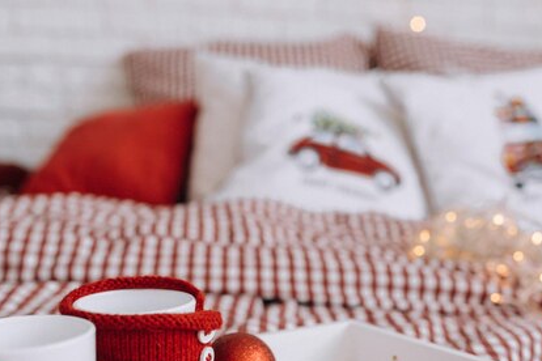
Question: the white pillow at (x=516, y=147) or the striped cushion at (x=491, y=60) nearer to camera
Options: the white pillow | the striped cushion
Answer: the white pillow

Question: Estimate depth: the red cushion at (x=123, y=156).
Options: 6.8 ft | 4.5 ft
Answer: 6.8 ft

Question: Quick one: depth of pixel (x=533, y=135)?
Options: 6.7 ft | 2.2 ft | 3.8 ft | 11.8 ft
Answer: 6.7 ft

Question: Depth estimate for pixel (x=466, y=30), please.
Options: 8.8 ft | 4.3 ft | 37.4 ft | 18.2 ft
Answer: 8.8 ft

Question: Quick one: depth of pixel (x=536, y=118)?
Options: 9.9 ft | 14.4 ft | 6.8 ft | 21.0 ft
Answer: 6.8 ft

